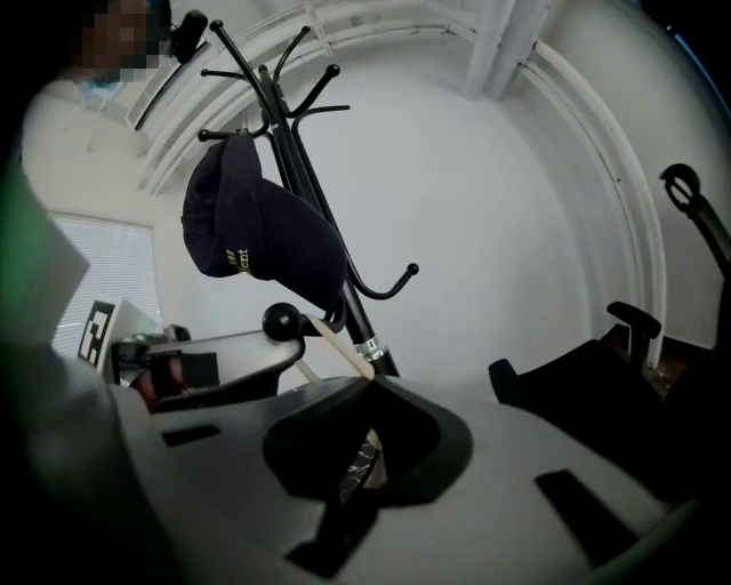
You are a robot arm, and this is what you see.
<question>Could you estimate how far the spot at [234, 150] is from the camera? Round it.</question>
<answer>Its depth is about 5 inches.</answer>
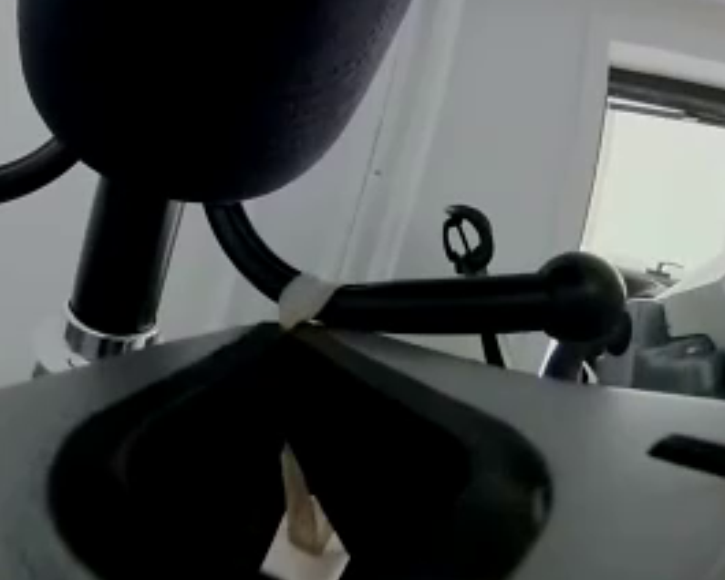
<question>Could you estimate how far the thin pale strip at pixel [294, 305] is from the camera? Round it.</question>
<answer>Its depth is about 5 inches.</answer>
